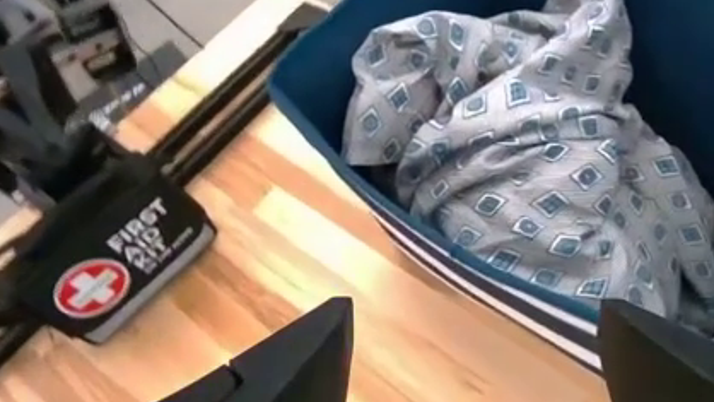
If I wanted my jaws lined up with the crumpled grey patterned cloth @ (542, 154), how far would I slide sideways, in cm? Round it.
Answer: Right by 7 cm.
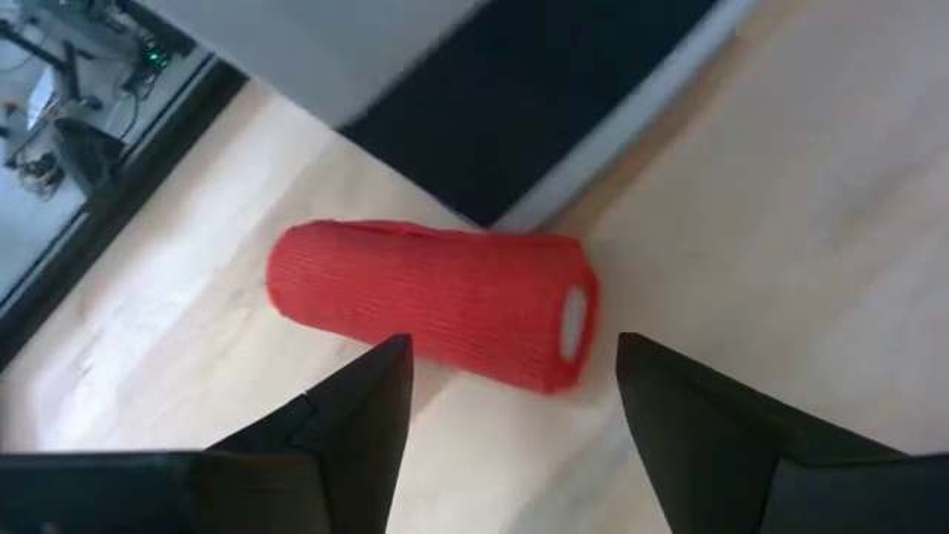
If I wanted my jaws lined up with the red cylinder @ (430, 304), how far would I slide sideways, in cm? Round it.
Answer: Left by 2 cm.
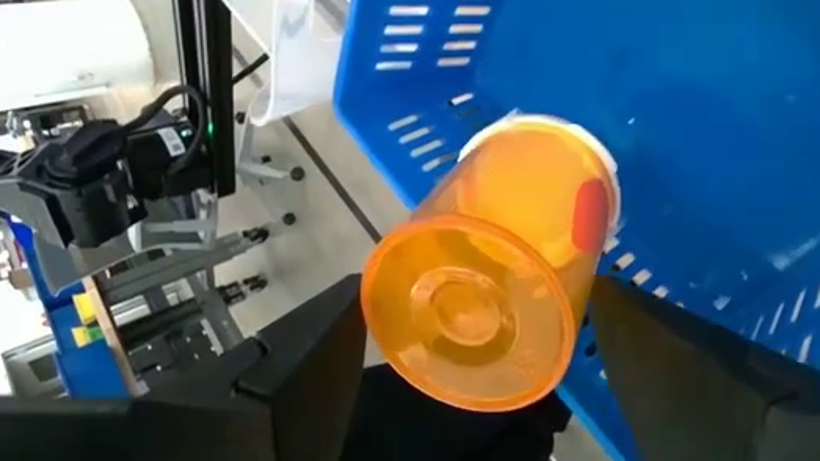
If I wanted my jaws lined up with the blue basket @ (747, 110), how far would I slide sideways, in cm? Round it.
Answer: Right by 7 cm.
